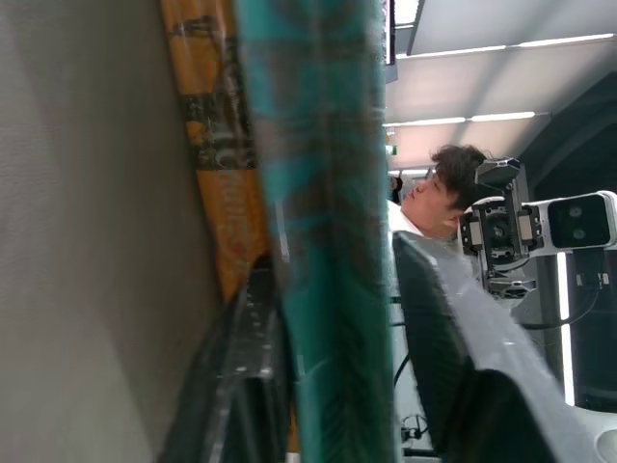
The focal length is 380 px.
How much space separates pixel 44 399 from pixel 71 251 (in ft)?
0.09

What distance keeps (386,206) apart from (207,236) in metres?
0.07

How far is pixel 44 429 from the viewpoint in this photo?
0.215 feet

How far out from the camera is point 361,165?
6.7 cm

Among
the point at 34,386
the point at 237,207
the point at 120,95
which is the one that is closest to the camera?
the point at 34,386

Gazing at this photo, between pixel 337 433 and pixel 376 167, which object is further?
pixel 337 433

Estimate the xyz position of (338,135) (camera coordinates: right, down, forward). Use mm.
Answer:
(5, -18, 68)

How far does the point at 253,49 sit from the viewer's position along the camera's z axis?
2.50 inches

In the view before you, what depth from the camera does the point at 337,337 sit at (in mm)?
80

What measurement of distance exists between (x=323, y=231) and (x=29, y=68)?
59 mm

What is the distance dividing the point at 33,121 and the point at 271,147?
4.1cm

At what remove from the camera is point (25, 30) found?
0.209 feet

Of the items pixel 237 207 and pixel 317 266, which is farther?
pixel 237 207

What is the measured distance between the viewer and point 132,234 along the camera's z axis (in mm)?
90

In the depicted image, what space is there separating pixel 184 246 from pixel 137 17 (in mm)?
60

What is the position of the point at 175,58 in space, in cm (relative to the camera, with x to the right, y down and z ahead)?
(-3.5, -4.6, 9.9)

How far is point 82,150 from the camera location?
0.247ft

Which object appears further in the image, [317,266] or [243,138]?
[243,138]

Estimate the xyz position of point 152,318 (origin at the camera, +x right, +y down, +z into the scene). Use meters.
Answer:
(-0.040, 0.022, 0.098)

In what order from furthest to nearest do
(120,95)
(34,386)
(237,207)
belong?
(237,207), (120,95), (34,386)

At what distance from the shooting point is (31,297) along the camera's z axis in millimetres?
63

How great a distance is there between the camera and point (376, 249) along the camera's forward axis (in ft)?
0.23
